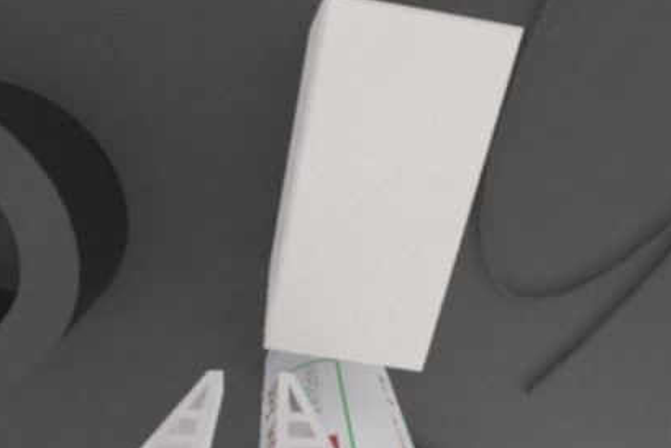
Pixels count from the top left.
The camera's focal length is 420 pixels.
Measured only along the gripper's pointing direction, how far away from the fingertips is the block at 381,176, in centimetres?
Approx. 0.6 cm.

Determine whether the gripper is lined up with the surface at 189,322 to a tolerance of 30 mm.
no

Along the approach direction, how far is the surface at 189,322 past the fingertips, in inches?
3.0 in more.

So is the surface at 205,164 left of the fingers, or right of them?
Easy: left.

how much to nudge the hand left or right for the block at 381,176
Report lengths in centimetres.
It comes to 3.6 cm right.

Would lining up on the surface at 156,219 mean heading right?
no

